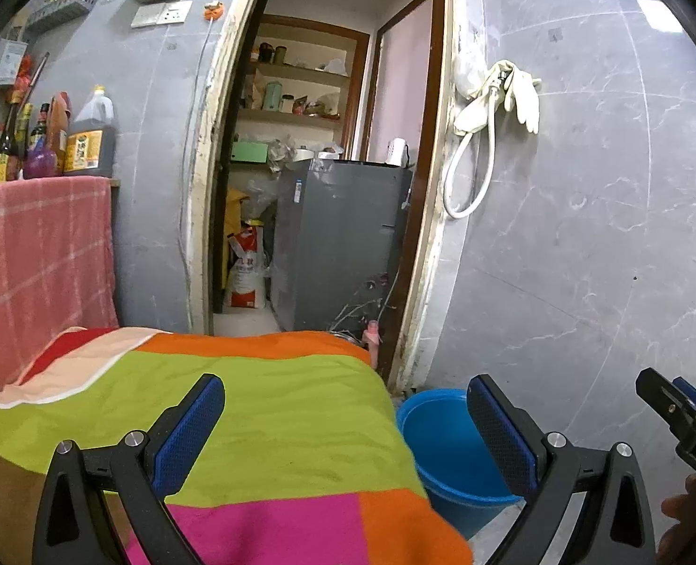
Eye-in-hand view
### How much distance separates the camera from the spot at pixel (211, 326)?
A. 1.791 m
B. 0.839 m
B.

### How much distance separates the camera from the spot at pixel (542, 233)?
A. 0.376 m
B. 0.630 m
B.

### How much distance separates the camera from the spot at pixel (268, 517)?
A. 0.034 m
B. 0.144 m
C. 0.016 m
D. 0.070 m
B.

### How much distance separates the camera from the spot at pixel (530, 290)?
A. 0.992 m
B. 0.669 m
B.

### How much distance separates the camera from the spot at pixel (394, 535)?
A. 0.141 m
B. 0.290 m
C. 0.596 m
A.

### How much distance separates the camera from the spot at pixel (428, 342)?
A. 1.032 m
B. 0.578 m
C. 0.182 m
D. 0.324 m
A.

